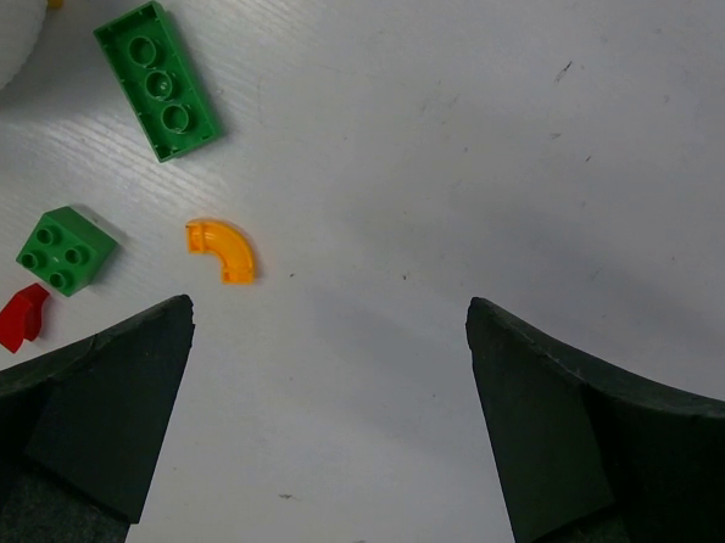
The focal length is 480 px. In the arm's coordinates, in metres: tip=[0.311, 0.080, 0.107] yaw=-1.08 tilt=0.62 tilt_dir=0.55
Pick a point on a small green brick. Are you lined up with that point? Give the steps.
Small green brick: pixel (65, 251)
Where the gripper would land if lowered straight down: (346, 235)
Gap right in the image: about -0.135 m
Gap up in the image: about -0.003 m
Image right, in the arm's axes = (cos(yaw), sin(yaw)) = (cos(-1.08), sin(-1.08)) = (0.471, -0.882)
Image up, in the arm's axes = (-sin(yaw), cos(yaw)) = (0.882, 0.471)
Move = gap right * image right + gap up * image up = -0.135 * (0.471, -0.882) + (-0.003) * (0.882, 0.471) = (-0.066, 0.118) m
Target = tip + move = (0.311, 0.080) + (-0.066, 0.118) = (0.245, 0.198) m
Length of the move = sqrt((-0.066)^2 + 0.118^2) = 0.135 m
Lined up (within 0.02 m)? 0.135 >= 0.02, so no
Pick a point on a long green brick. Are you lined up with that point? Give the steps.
Long green brick: pixel (141, 46)
Where the gripper would land if lowered straight down: (346, 235)
Gap right in the image: about -0.093 m
Gap up in the image: about 0.091 m
Image right, in the arm's axes = (cos(yaw), sin(yaw)) = (cos(-1.08), sin(-1.08)) = (0.471, -0.882)
Image up, in the arm's axes = (-sin(yaw), cos(yaw)) = (0.882, 0.471)
Move = gap right * image right + gap up * image up = -0.093 * (0.471, -0.882) + 0.091 * (0.882, 0.471) = (0.036, 0.125) m
Target = tip + move = (0.311, 0.080) + (0.036, 0.125) = (0.347, 0.205) m
Length of the move = sqrt(0.036^2 + 0.125^2) = 0.130 m
Lined up (within 0.02 m)? 0.130 >= 0.02, so no
